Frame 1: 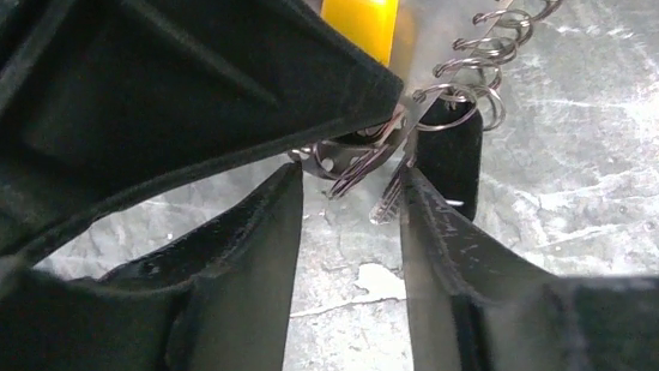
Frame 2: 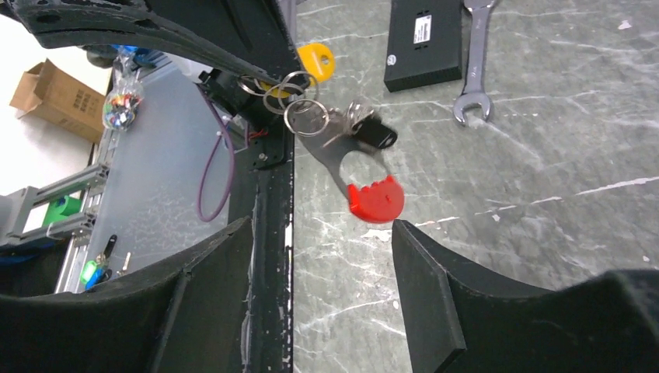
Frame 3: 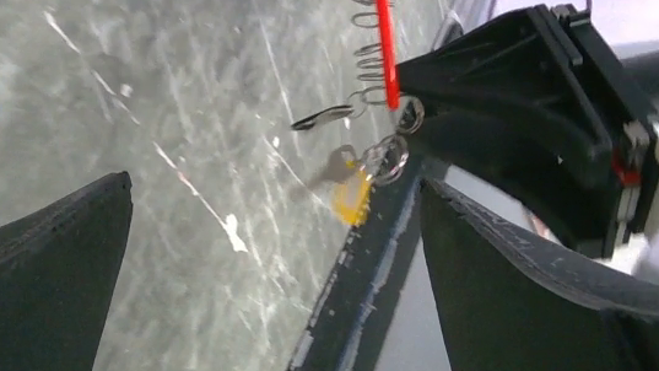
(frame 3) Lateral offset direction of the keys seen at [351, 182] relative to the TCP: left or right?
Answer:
Right
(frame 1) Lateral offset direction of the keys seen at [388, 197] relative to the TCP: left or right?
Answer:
Right
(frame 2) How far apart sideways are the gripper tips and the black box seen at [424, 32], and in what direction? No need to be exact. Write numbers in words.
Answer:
Right by five inches
